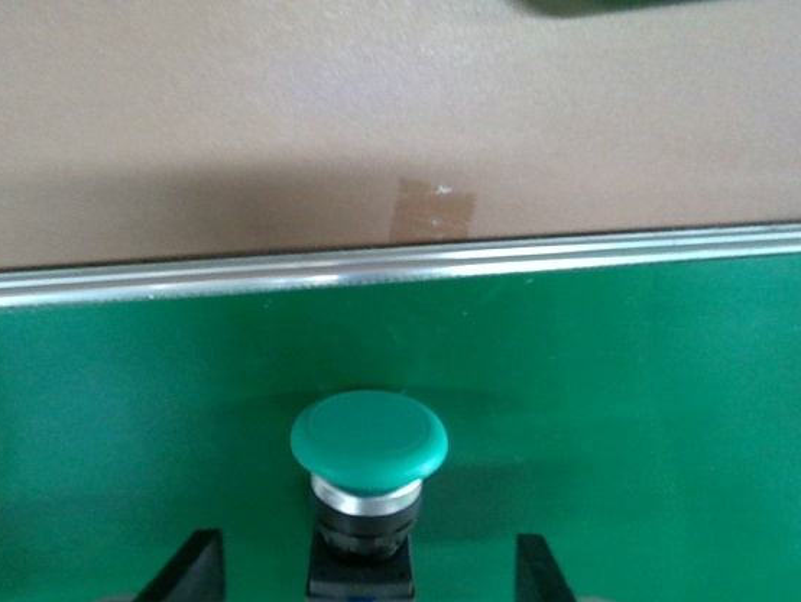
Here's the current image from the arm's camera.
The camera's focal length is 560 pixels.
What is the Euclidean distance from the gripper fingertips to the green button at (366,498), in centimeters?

3.4cm

